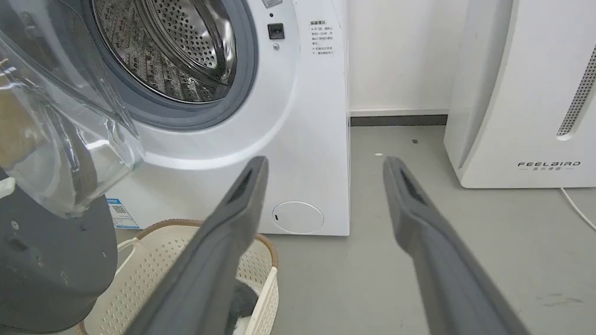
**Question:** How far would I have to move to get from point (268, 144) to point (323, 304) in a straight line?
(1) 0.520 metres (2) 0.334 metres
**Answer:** 2

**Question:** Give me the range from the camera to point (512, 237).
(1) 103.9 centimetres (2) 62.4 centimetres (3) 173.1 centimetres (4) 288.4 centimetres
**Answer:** 2

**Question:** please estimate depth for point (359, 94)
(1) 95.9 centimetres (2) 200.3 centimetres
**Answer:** 1

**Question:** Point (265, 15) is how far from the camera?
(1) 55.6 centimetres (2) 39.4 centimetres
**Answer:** 2

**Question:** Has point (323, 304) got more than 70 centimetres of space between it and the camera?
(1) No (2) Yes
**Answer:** 1

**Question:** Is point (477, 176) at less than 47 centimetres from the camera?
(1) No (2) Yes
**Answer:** 1

